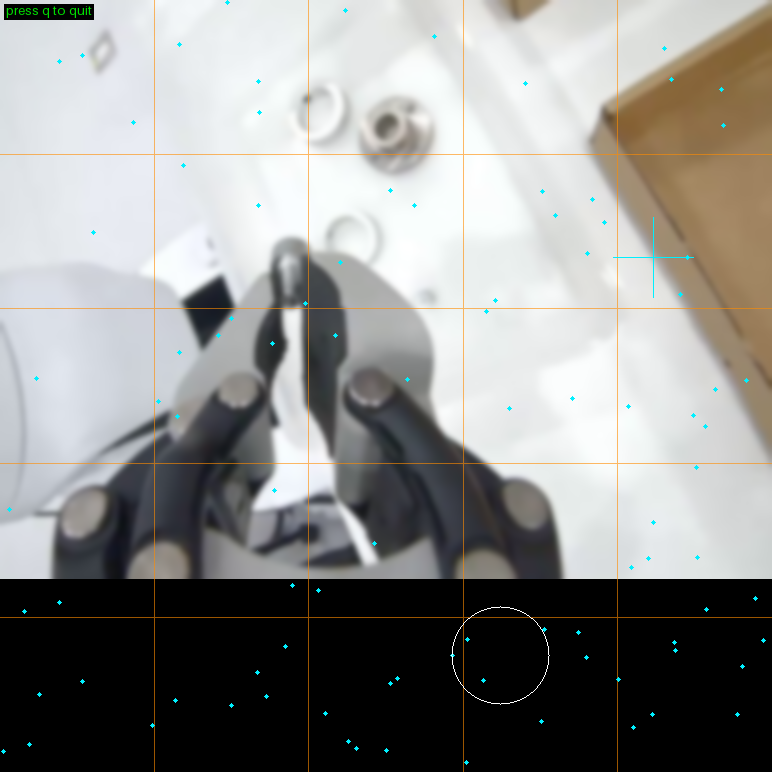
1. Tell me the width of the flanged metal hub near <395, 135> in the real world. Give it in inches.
2.3 in.
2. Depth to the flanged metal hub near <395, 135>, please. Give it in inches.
12.0 in.
